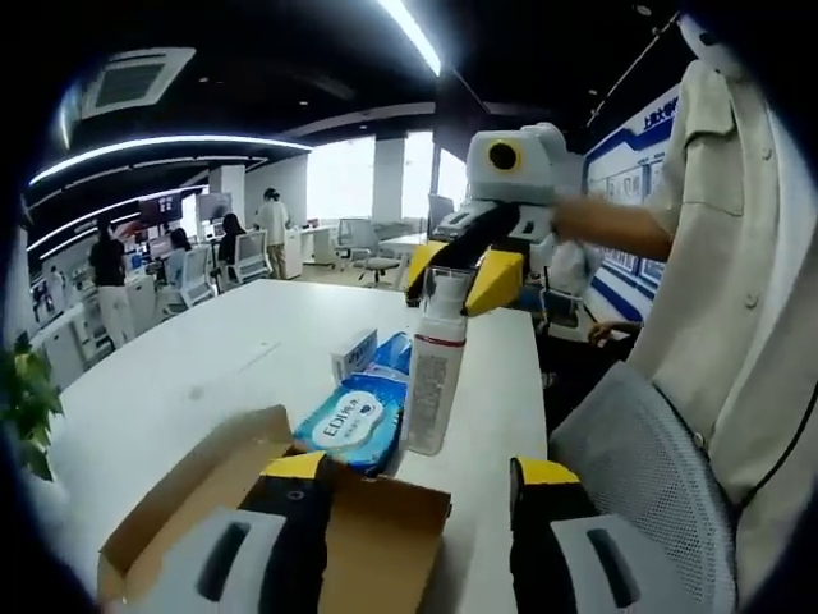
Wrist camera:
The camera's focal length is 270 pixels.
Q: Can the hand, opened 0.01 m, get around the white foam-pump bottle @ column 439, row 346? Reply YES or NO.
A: NO
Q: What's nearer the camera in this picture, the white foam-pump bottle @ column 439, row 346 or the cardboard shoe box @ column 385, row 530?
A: white foam-pump bottle
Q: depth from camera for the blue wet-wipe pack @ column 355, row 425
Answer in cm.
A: 31.2
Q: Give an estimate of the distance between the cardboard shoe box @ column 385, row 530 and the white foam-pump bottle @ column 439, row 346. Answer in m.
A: 0.215
